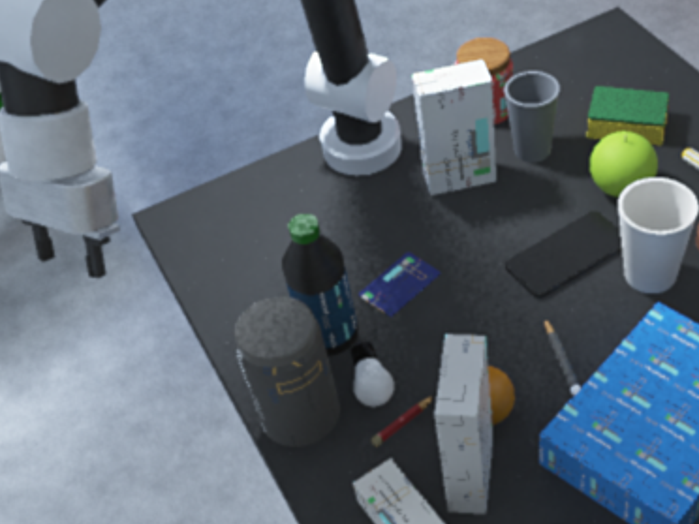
Q1. Which sits further from the lens, the phone seen at (566,254) or the box seen at (664,423)?
A1. The phone

Q2. how far away is the jar seen at (286,370) from the box seen at (664,423)
No need to be exact.
A2. 367 millimeters

Q3. Could you check which is nearer to the camera, the jar seen at (286,370) or the card seen at (399,284)?
A3. The jar

Q4. How far is pixel (575,314) from where the picture was taken? No need to be exact.
A4. 1188 millimeters

Q5. Distance from the phone seen at (566,254) to pixel (602,442)? No need to be exact.
A5. 290 millimeters

Q6. Distance of the card seen at (399,284) relative to pixel (404,123)? No need to be exact.
A6. 287 millimeters

Q7. Tell me the distance between the camera and pixel (389,416). No need to be exact.
A7. 1133 millimeters

Q8. Could you estimate how far pixel (602,442) is from the camera? No need to be exact.
A8. 1013 millimeters

